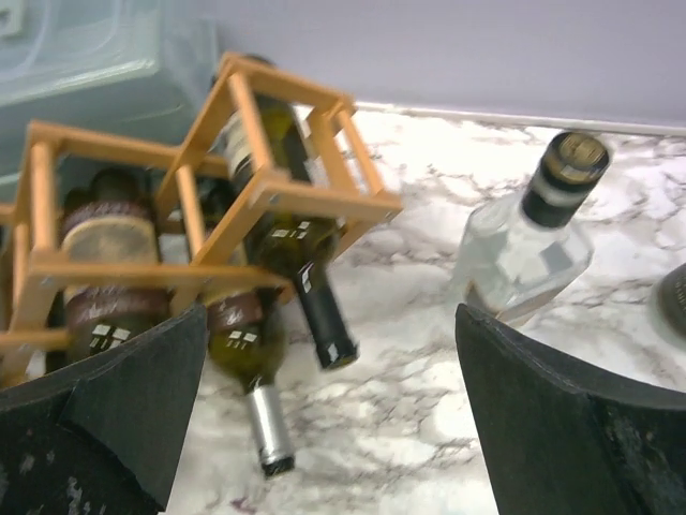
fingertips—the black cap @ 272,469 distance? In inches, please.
9.3 in.
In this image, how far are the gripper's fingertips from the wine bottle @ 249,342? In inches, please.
9.1 in.
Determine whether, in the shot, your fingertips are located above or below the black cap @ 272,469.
Above.
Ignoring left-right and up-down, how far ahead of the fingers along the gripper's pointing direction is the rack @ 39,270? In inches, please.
3.2 in.
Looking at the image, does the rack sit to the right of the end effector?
No.
